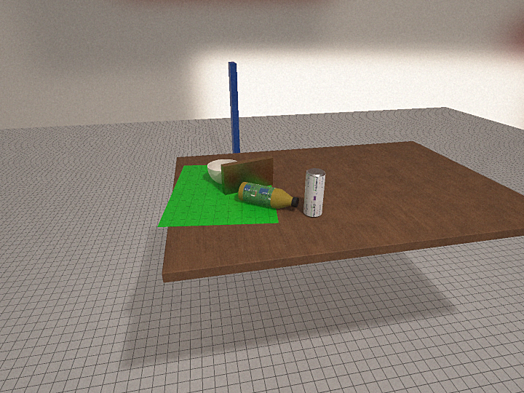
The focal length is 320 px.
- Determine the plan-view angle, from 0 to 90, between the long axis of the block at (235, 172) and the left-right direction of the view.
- 26 degrees
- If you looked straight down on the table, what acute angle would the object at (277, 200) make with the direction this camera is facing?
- 65 degrees
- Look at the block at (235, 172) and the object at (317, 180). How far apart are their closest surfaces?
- 20 cm
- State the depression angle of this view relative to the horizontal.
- 27 degrees
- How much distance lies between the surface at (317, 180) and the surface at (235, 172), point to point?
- 29 cm
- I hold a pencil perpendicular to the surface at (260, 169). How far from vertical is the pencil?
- 90 degrees
